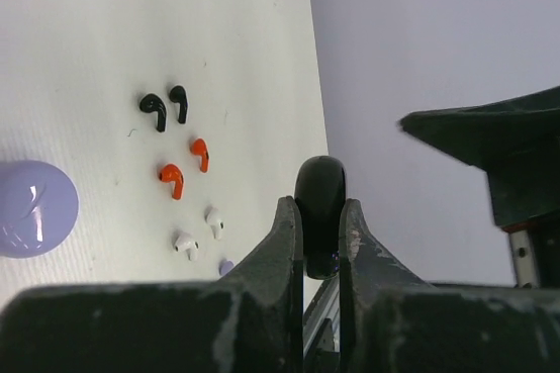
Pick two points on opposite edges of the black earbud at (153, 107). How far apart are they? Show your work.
Real size ≈ 2.4 cm
Opposite edges: (144, 97), (165, 121)
Size in pixels = √((165 - 144)² + (121 - 97)²) = 32 px
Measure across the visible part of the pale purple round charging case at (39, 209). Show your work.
Real size ≈ 4.7 cm
Opposite edges: (39, 162), (39, 255)
Size in pixels = 255 - 162 = 93 px
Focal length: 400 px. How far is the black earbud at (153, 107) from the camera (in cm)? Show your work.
Distance = focal length × real size / size in pixels = 400 × 2.4 / 32 = 30.0 cm
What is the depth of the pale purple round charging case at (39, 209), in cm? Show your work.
Distance = focal length × real size / size in pixels = 400 × 4.7 / 93 = 20.2 cm
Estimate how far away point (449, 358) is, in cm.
3.1
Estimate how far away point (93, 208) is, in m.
0.249
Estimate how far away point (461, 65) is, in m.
0.744
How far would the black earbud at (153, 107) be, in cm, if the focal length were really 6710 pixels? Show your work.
Distance = focal length × real size / size in pixels = 6710 × 2.4 / 32 = 503.2 cm
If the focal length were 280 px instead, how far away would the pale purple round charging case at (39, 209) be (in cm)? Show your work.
Distance = focal length × real size / size in pixels = 280 × 4.7 / 93 = 14.2 cm
